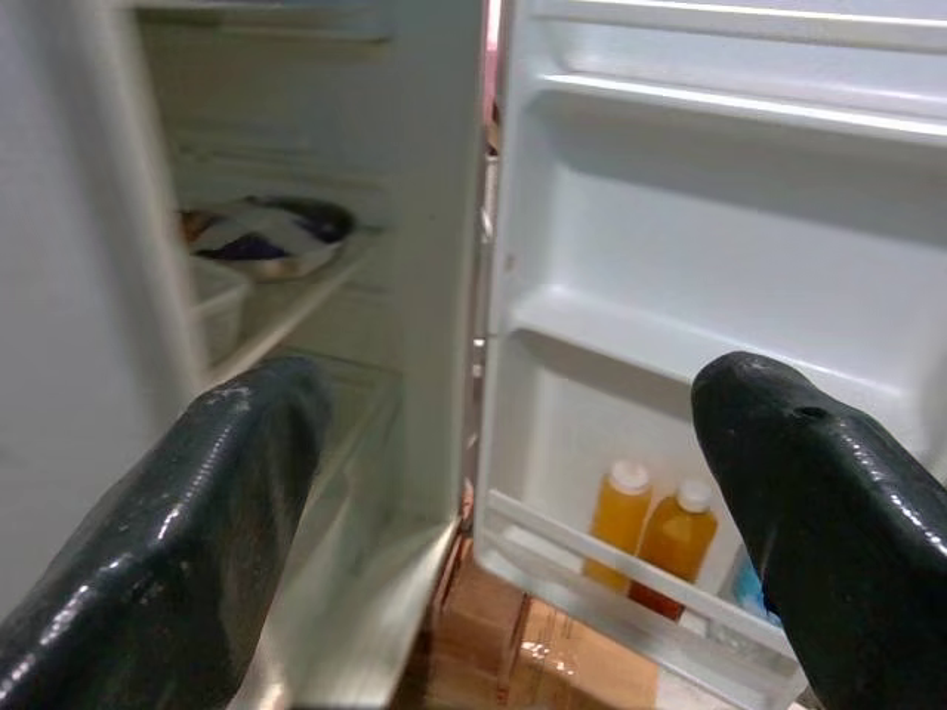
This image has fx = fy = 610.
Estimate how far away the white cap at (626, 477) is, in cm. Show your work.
True size ≈ 3.6 cm
Endpoints: (610, 472), (647, 484)
Size in pixels = √((647 − 610)² + (484 − 472)²) = 39 px
Distance from the camera = focal length × true size ÷ size in pixels = 610 × 3.6 ÷ 39 = 56.3 cm
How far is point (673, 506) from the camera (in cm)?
55.9
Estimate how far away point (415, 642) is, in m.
0.737
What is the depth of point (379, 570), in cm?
76.6
